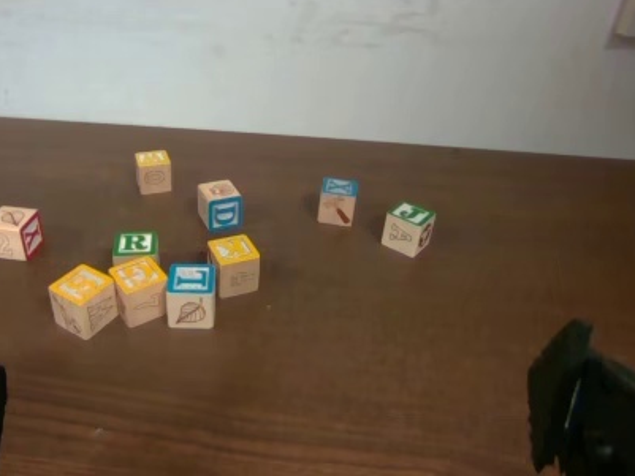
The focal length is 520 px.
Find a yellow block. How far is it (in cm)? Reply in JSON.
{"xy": [235, 249], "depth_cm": 36.9}
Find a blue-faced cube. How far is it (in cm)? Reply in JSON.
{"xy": [192, 277], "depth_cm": 34.0}
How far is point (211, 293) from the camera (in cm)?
33.0
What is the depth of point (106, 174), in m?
0.535
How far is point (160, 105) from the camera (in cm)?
63.5
